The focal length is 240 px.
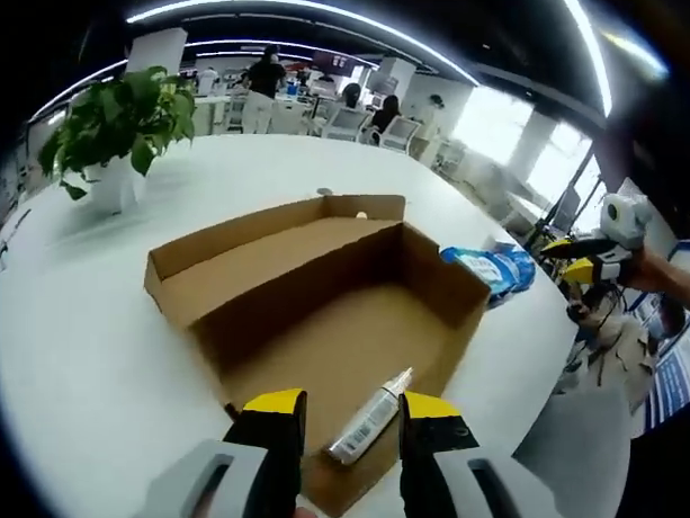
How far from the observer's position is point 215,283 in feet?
0.636

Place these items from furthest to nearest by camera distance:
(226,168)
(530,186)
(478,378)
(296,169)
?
(530,186)
(296,169)
(226,168)
(478,378)

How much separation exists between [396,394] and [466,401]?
118 mm

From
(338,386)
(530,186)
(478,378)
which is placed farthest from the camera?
(530,186)

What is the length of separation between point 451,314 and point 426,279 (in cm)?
6.3

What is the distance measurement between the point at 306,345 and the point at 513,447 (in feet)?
1.007

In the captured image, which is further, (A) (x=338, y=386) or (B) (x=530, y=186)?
(B) (x=530, y=186)

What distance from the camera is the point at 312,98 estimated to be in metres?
2.603

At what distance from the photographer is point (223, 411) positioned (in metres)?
0.163

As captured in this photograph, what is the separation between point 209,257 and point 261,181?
0.969ft

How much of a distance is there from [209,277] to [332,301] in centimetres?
15.0

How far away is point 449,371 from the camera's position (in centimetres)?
16.3

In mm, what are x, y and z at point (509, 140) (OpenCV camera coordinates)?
(3027, -2339, 3263)

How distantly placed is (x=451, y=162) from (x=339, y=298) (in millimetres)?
4500

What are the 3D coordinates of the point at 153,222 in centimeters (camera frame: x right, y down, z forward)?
(-34.3, -7.6, 32.1)

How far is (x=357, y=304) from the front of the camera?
0.981ft

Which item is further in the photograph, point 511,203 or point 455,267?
point 511,203

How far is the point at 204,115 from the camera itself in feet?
6.662

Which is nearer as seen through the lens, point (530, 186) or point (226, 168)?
point (226, 168)

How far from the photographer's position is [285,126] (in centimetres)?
249.5

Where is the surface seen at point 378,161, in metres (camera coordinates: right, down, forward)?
(0.129, -0.385, 0.874)

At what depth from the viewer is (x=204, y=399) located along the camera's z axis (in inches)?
6.49

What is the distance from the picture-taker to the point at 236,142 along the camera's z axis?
71.1cm
